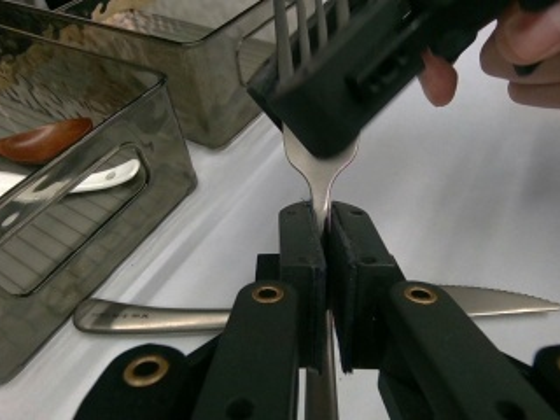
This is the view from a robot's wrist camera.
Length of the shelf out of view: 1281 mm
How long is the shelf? 1281 mm
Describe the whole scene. A black gripper holds a metal fork upright over a white surface, with a knife lying behind it. Another black device, near a person's hand, is at the fork's prongs. Clear grey-tinted bins stand at the left, one with a brown wooden-looking utensil and a white-handled item inside.
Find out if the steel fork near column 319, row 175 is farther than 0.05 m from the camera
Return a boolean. true
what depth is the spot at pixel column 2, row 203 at 0.143 m
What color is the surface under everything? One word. White
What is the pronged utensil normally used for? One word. Eating
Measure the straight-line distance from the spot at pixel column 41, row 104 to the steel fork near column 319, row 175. 0.296 m
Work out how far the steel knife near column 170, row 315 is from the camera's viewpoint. 0.185 m
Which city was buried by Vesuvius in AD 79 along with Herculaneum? Pompeii
